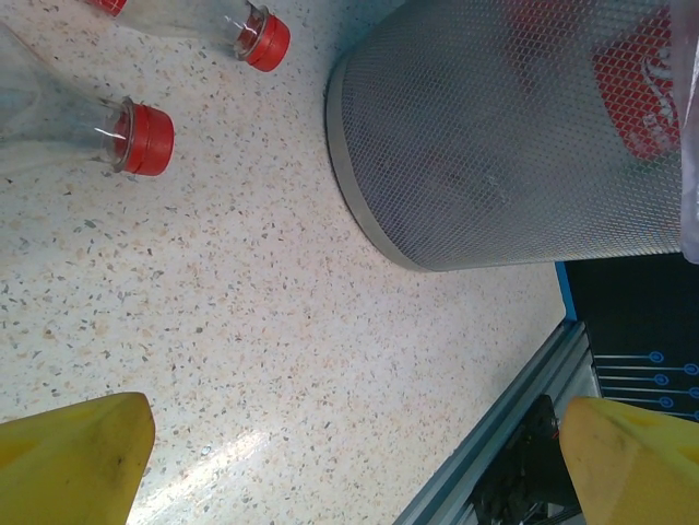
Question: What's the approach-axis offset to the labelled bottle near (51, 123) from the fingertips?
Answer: 8.8 cm.

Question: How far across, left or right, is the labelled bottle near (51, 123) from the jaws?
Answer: Left by 11.0 cm.

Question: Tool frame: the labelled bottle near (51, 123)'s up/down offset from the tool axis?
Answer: Up by 4.8 cm.

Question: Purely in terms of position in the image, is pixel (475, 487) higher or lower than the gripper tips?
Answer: Lower.

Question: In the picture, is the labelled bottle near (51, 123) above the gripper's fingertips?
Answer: Yes.

